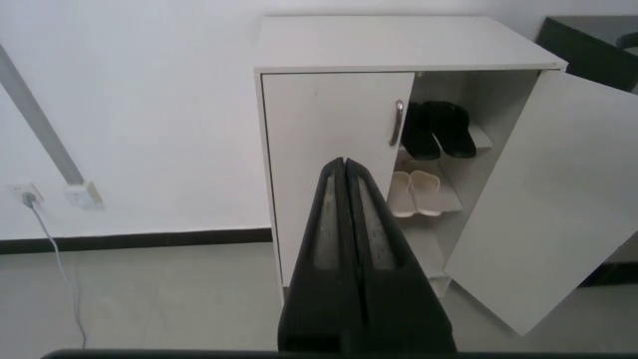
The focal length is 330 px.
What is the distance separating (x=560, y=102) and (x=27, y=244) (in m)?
1.518

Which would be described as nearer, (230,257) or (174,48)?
(174,48)

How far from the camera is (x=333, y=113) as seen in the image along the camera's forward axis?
1.719 ft

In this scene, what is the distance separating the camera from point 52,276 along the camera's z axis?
1.044 metres

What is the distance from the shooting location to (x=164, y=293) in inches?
40.03

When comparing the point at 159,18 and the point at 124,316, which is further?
the point at 124,316

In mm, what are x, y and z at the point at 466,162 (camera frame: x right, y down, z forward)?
(377, -56, 834)

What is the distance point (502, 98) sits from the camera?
671 mm

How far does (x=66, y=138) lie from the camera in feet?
2.726

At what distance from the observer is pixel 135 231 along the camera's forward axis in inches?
42.61

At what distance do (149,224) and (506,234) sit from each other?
1.031 m

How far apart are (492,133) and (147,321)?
41.60 inches

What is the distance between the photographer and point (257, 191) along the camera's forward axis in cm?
100.9

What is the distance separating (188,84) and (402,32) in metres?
0.488

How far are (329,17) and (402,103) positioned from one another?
28.1 cm

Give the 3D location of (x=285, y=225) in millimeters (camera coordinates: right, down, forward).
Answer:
(-70, 90, 697)

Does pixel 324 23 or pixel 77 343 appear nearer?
pixel 324 23

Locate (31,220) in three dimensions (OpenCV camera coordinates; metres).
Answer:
(-0.903, 0.117, 1.018)

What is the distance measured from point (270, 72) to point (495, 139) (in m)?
0.512

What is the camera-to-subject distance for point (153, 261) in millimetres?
1088

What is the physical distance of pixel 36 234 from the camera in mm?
1060
